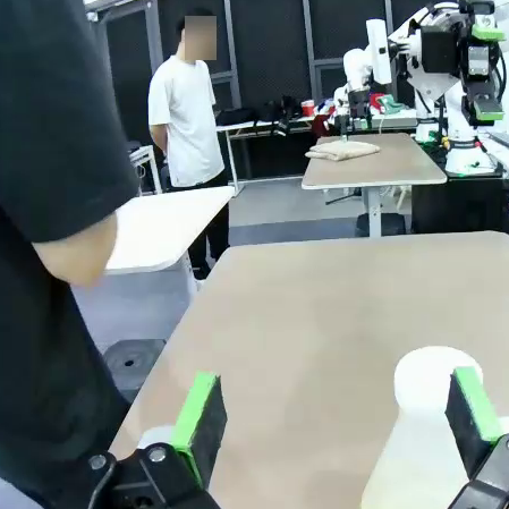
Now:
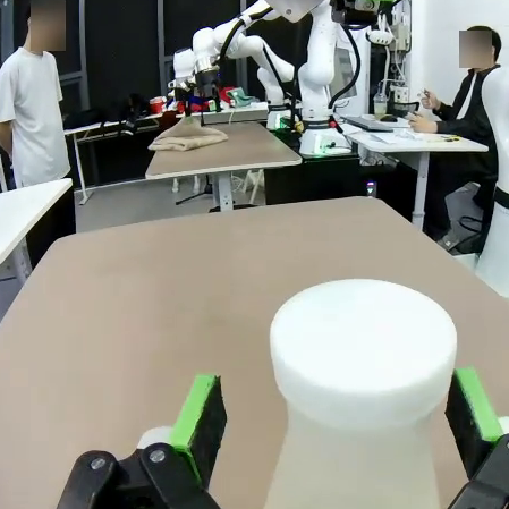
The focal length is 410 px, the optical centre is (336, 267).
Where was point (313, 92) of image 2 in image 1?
[458, 113]
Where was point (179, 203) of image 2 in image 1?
[329, 203]
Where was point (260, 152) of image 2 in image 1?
[408, 167]
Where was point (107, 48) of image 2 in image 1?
[257, 50]
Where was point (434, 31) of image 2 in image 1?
out of view
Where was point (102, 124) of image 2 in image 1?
[255, 123]
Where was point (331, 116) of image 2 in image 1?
[476, 136]
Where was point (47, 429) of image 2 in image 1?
[225, 402]
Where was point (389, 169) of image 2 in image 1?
out of view
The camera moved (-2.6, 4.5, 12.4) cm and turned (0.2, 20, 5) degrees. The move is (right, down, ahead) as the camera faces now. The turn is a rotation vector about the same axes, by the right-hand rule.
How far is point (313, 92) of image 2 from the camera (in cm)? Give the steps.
In image 1: (458, 113)
Lens distortion: too large to triangulate
Estimated depth: about 153.4 cm
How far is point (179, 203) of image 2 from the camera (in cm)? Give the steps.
In image 1: (329, 203)
Lens distortion: too large to triangulate
Estimated depth: about 343.0 cm
